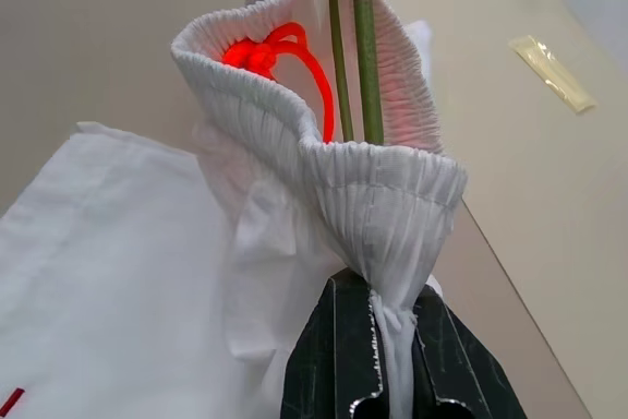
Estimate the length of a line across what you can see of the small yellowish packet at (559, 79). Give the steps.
Real span ≈ 13.4 cm
Endpoints: (518, 37), (589, 110)
Apparent span = sqrt((589 - 518)^2 + (110 - 37)^2) = 102 px
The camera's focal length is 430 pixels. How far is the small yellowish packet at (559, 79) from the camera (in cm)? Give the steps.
Depth = focal length * real span / apparent span = 430 * 13.4 / 102 = 56.5 cm
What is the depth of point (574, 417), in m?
0.300
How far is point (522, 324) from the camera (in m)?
0.323
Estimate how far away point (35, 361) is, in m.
0.193
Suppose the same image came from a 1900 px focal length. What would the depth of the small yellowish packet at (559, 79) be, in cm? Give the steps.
Depth = focal length * real span / apparent span = 1900 * 13.4 / 102 = 249.6 cm
